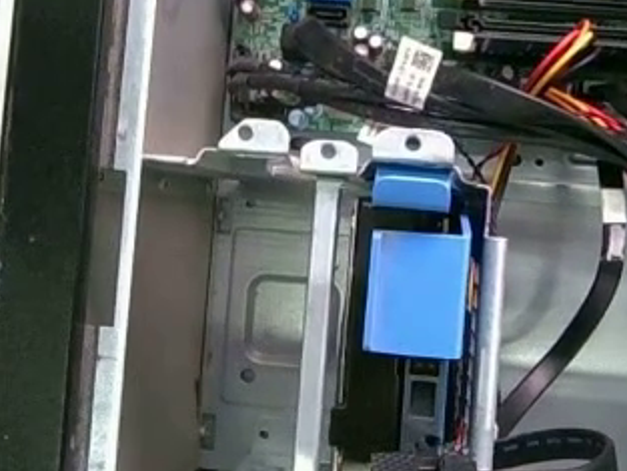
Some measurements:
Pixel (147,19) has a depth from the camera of 16.4 centimeters.
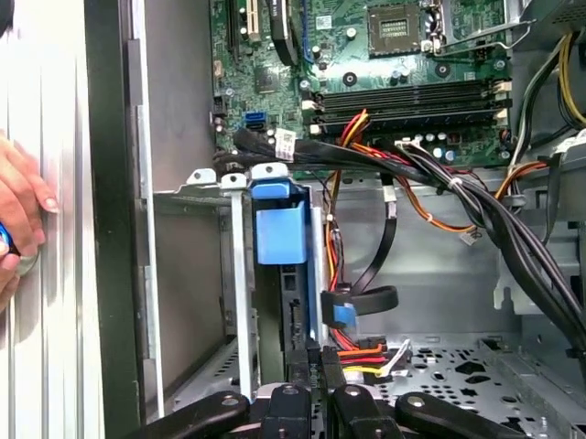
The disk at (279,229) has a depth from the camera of 17.2 centimeters.
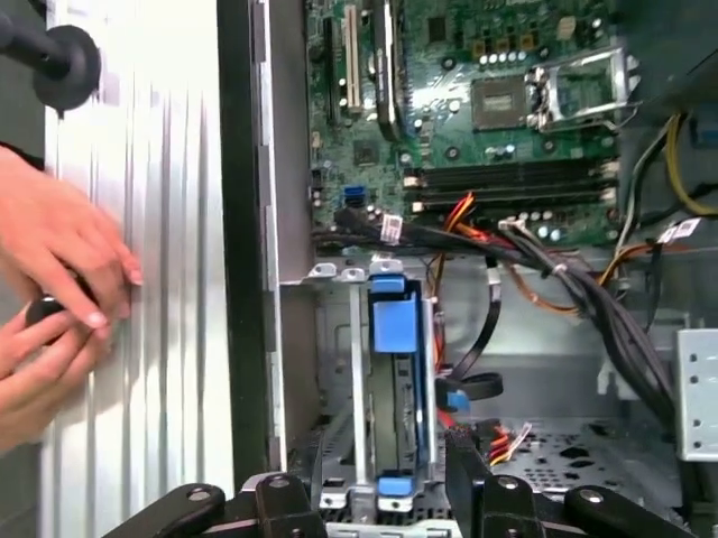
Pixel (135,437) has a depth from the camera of 43.2 centimeters.
